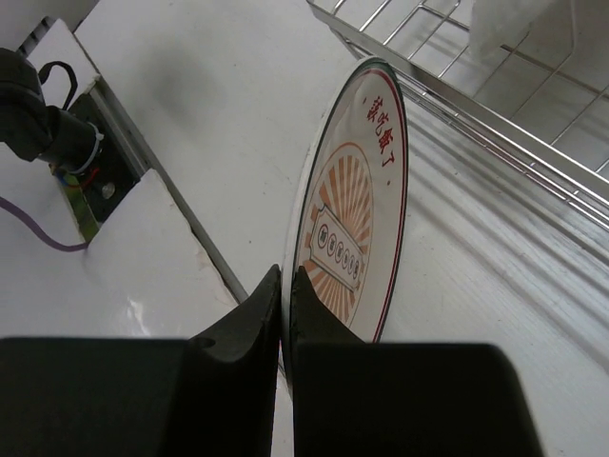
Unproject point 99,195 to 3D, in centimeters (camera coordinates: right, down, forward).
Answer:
(-24.3, -4.6, 43.8)

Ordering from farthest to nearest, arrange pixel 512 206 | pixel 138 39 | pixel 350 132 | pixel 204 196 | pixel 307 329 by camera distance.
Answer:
pixel 138 39, pixel 204 196, pixel 512 206, pixel 350 132, pixel 307 329

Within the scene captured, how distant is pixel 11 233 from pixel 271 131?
41.9 centimetres

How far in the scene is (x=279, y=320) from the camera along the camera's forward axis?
0.092 m

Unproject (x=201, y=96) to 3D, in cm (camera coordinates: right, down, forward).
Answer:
(-11.4, -15.2, 40.9)

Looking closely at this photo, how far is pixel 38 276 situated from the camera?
46.1 cm

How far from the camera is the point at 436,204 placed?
10.71 inches

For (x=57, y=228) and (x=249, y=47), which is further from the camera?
(x=57, y=228)

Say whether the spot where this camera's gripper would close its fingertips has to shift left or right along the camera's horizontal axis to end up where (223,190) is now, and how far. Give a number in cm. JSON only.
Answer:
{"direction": "left", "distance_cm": 7.3}

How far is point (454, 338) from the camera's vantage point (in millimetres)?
247

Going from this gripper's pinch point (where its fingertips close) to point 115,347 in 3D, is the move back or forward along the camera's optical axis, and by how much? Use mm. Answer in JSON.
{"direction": "back", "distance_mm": 116}

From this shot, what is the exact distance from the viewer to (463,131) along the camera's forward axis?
27.3 cm

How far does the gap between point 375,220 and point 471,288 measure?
0.089 metres

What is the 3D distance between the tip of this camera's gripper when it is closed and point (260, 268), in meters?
0.178

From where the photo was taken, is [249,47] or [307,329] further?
[249,47]

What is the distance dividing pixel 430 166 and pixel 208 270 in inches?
8.31

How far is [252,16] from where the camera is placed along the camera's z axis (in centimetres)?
40.4

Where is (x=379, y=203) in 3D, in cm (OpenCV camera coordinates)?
(4.3, -1.8, 21.6)

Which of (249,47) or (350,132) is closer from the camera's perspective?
(350,132)

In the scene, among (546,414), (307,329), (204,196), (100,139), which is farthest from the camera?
(100,139)

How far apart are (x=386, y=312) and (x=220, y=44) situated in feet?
1.135

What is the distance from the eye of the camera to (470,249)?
0.836 ft

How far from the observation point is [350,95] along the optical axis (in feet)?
0.500

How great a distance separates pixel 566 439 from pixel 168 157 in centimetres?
41.1

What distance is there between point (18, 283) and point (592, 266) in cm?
60.4

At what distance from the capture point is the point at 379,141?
0.638 feet

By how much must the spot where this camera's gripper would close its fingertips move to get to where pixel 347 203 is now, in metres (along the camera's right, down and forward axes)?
(0.028, -0.032, 0.034)
